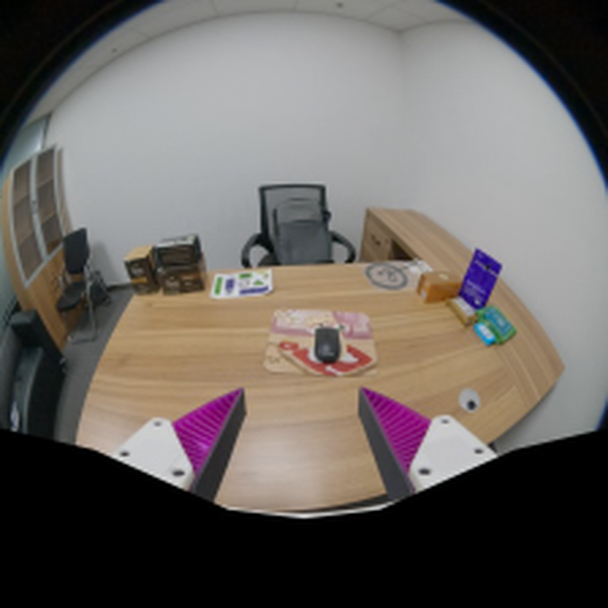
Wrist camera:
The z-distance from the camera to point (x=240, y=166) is 1498 mm.
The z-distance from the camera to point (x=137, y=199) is 1449 mm.
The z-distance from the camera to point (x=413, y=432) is 93 mm.
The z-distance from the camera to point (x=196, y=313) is 633 mm.
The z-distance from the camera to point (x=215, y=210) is 1673 mm.
